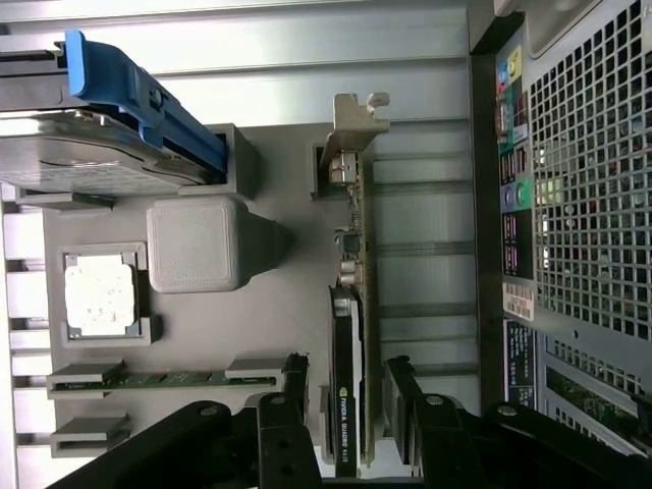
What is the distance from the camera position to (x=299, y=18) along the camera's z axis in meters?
0.26

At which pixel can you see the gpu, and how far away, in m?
(343,356), 0.183 m

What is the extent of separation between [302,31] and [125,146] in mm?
173

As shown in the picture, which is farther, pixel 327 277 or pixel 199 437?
pixel 327 277

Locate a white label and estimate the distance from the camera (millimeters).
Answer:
(90, 179), 187 millimeters

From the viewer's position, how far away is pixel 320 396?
0.24m

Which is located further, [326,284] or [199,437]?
[326,284]

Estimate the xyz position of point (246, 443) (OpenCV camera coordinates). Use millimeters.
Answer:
(-19, 47, 96)

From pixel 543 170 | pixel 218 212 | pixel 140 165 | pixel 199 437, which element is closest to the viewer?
pixel 199 437

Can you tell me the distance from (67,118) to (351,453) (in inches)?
6.85

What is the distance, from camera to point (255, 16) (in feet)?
0.86

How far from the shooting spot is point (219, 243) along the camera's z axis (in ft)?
0.39

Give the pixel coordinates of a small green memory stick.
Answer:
(163,379)

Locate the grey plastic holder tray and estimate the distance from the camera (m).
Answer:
(276,305), 0.261 m

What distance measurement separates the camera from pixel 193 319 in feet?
0.86

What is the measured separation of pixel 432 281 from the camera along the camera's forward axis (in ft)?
0.85

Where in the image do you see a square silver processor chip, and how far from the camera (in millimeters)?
[99, 294], 247 millimeters

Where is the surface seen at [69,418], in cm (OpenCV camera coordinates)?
(-17.1, 11.3, 26.5)

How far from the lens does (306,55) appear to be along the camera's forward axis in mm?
261

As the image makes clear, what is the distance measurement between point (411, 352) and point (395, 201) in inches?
3.93

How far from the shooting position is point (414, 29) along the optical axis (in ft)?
0.84

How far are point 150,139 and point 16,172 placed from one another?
0.08 meters
